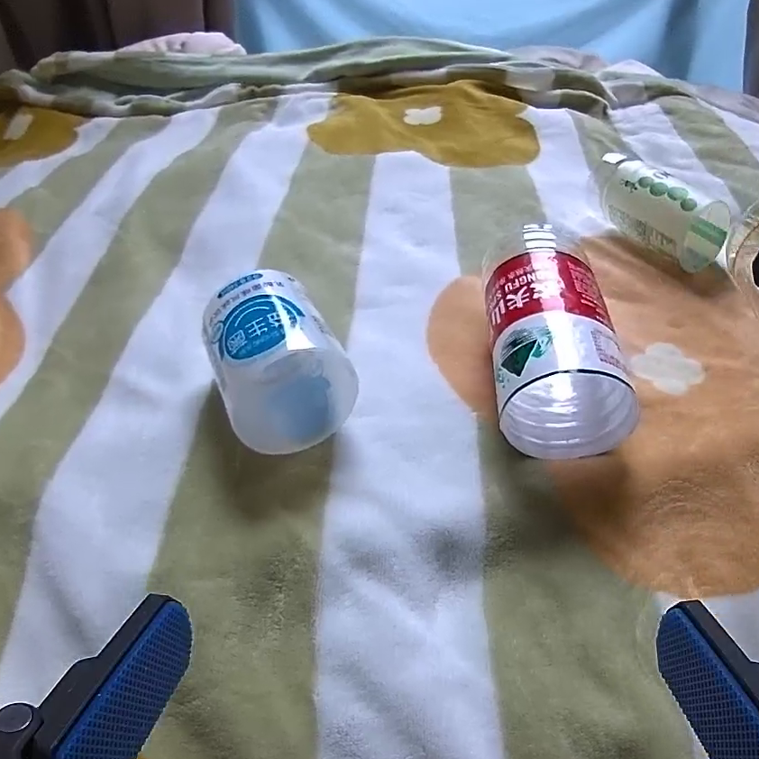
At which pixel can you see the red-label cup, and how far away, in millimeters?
column 557, row 344, 229mm

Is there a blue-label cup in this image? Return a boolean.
true

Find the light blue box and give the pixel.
I'd need a view that shows the light blue box, and this one doesn't.

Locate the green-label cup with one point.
column 666, row 209

